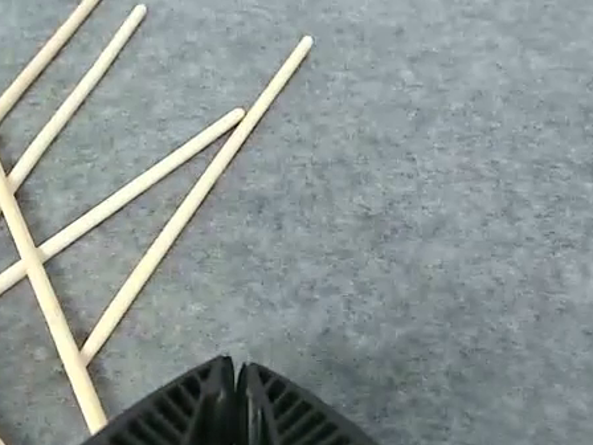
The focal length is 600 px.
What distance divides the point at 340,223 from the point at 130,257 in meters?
0.076

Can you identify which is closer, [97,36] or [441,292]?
[441,292]

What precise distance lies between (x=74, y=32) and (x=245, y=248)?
138mm

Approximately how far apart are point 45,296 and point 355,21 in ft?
0.595

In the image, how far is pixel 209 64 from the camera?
262mm

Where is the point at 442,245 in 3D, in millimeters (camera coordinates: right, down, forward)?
(52, 8, 216)

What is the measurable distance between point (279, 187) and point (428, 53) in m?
0.098

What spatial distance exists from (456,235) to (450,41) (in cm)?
10.2

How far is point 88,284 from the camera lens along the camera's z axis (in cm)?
20.0

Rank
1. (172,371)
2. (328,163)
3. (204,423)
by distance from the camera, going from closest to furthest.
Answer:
(204,423)
(172,371)
(328,163)

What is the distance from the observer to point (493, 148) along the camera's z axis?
9.50 inches

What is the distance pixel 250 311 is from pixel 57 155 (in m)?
0.100

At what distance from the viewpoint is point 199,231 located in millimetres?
214

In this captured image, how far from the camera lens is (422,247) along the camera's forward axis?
215mm

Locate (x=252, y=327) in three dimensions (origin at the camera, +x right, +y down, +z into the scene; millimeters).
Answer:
(-15, 35, 194)

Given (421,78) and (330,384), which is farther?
(421,78)

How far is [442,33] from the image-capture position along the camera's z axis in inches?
10.94

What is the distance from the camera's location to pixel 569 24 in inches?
11.20

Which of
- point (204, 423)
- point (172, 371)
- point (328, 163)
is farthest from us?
point (328, 163)

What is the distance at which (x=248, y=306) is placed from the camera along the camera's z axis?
19.9 centimetres

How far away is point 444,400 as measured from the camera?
18.4cm

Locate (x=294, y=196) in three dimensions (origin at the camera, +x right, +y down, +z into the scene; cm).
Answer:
(-0.1, -1.0, 22.4)
